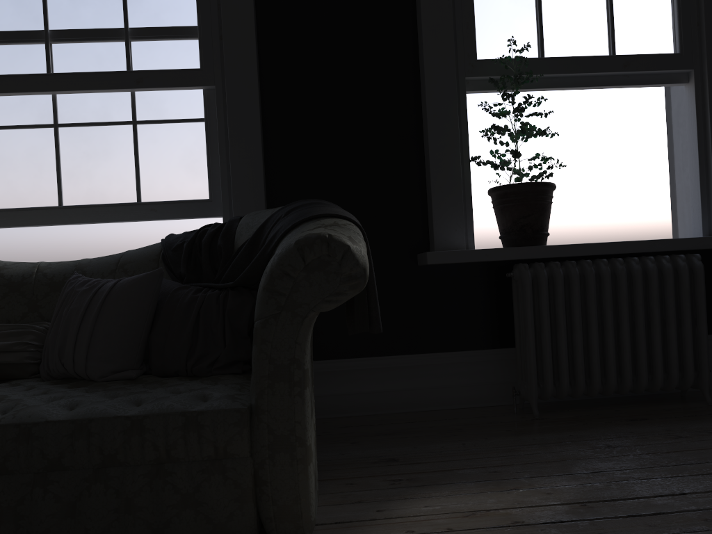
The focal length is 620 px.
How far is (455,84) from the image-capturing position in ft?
11.4

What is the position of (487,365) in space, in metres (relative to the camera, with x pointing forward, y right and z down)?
(3.62, 0.77, 0.50)

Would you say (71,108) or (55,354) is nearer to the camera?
(55,354)

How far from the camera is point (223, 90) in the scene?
11.3ft

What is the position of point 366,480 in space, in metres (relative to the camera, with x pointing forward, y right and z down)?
(2.43, 0.04, 0.79)

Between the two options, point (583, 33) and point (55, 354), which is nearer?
point (55, 354)

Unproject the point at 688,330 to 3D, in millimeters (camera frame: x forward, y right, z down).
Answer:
(3326, 1795, 277)

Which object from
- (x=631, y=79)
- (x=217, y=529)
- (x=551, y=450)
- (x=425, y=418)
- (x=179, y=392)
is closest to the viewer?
(x=217, y=529)

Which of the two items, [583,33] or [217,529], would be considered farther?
[583,33]

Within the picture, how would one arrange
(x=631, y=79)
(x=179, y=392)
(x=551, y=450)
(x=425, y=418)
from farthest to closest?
1. (x=631, y=79)
2. (x=425, y=418)
3. (x=551, y=450)
4. (x=179, y=392)

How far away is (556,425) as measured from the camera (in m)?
3.09

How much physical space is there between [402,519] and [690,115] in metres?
3.04

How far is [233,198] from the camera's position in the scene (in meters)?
3.39

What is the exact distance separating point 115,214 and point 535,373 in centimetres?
245

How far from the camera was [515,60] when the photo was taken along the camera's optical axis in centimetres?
354

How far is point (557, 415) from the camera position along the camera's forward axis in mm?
3284

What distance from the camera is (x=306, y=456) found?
6.24 feet

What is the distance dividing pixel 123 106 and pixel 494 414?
2686 millimetres

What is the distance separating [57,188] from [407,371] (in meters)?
2.23

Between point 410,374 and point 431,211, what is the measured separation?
3.12 ft

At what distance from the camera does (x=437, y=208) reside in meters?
3.48

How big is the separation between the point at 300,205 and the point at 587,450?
5.26 ft

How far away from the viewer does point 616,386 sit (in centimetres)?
339
